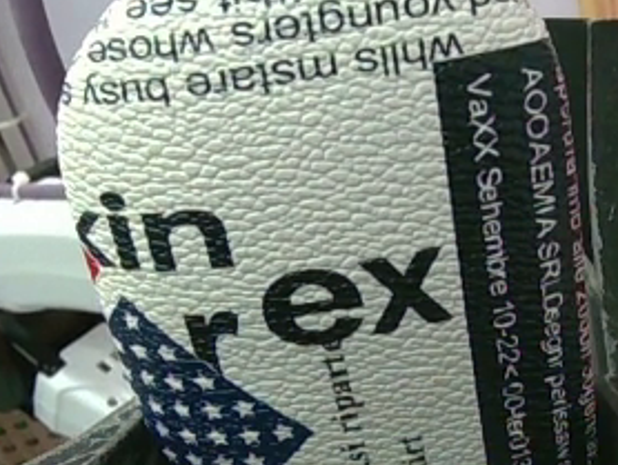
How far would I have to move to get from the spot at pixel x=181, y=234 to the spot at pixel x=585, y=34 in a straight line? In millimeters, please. Around 125mm
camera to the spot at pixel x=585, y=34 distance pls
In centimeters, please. Around 19.2cm
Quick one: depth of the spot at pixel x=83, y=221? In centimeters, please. Around 10.9cm
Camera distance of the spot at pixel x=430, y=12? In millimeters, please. Around 95mm
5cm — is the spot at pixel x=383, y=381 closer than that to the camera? Nope
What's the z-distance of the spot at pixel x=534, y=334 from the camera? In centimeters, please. Around 10.6cm
